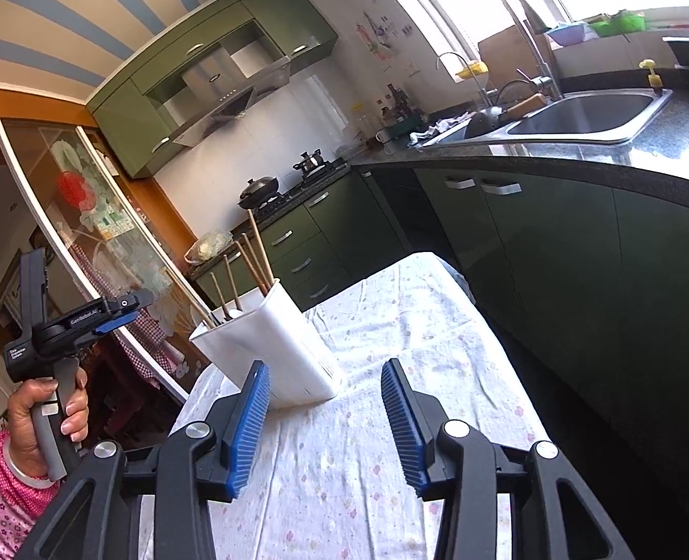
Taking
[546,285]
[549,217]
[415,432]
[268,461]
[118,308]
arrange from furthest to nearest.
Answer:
[546,285]
[549,217]
[268,461]
[118,308]
[415,432]

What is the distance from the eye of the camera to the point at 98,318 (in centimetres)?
21.9

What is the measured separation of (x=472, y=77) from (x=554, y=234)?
3.442 ft

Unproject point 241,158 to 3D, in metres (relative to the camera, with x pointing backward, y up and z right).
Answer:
(-2.248, 0.952, -0.784)

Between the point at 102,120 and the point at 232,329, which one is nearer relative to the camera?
the point at 232,329

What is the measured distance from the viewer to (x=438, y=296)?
1.447ft

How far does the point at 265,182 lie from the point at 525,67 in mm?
1702

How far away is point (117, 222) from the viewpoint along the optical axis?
4.804 feet

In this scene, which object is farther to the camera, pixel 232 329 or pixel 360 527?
pixel 232 329

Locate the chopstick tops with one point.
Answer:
[254,257]

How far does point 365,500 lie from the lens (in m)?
0.23

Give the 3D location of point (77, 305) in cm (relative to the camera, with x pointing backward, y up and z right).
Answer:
(-229.4, -21.8, -260.6)

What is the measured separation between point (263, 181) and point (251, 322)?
1.90 metres

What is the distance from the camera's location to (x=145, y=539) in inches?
10.88

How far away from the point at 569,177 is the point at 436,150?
0.56 m

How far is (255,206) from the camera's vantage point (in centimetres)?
209.1

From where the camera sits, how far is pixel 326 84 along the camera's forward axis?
2.18 metres

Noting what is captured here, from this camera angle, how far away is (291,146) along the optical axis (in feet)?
7.53
